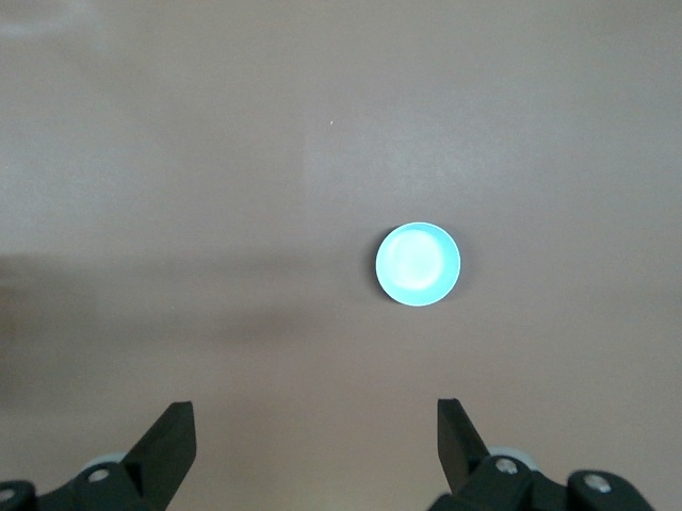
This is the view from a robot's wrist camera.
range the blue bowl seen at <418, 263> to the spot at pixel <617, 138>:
34.5 cm
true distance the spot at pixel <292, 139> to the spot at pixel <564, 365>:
55.0 cm
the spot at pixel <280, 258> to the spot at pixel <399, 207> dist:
19.5 cm
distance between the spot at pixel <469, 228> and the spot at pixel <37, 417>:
76.2 cm
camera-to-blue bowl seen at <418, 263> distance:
62.4 cm
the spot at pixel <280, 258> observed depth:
63.3 cm
